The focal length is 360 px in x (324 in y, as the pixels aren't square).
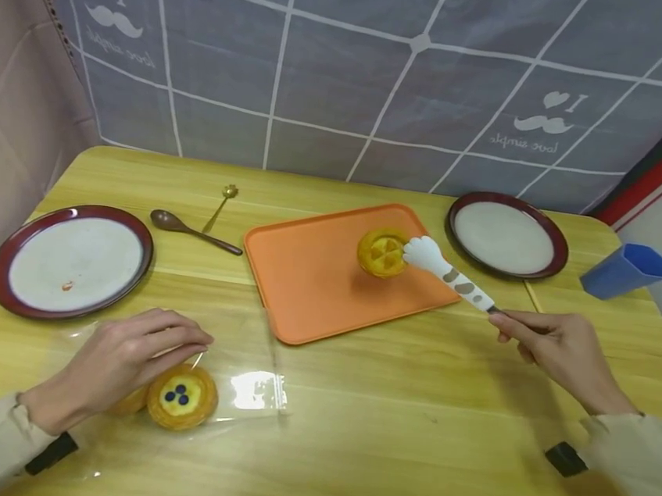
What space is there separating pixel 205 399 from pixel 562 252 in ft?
1.956

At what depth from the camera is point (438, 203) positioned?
2.324ft

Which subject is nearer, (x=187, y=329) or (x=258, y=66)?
(x=187, y=329)

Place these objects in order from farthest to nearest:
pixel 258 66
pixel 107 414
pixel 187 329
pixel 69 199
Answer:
pixel 69 199
pixel 258 66
pixel 107 414
pixel 187 329

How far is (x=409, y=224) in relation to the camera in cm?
61.3

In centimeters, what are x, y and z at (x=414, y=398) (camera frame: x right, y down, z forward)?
(10.1, 20.5, 46.5)

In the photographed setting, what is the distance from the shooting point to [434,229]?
653mm

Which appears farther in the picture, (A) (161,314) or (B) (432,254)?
(B) (432,254)

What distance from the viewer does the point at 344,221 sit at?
1.935 ft

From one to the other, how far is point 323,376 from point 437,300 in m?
0.209

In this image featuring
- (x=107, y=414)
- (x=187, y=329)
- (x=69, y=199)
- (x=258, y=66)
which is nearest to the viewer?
(x=187, y=329)

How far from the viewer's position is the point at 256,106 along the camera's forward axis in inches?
20.45

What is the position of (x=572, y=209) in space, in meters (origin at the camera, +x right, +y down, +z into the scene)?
(0.459, -0.083, 0.742)

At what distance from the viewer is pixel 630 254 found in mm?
557

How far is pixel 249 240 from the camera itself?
55.2 cm

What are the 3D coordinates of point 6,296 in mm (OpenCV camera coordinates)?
(-415, 70, 433)

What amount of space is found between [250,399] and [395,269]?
0.822 ft

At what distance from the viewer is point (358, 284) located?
53.2 cm

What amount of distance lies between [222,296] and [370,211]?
284 millimetres

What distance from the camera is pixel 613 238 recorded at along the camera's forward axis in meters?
0.705

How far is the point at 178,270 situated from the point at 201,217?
0.111m

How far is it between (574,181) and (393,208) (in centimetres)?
32.5
